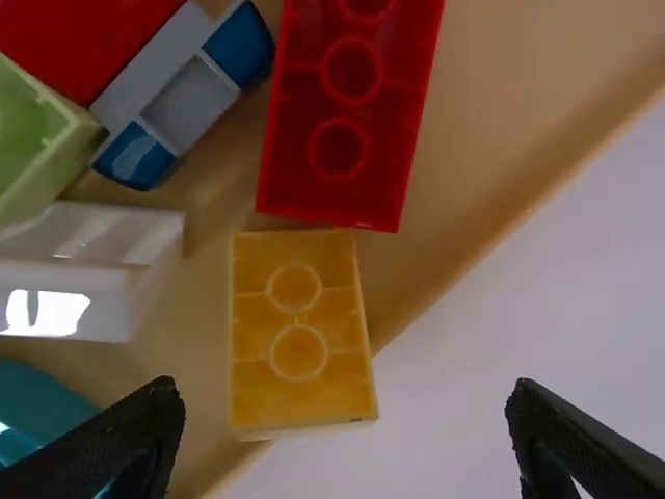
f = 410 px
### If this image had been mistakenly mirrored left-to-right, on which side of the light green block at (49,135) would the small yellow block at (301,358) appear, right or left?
left

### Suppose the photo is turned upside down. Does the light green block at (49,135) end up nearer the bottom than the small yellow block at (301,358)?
yes

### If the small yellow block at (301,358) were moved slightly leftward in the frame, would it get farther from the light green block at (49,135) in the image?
no

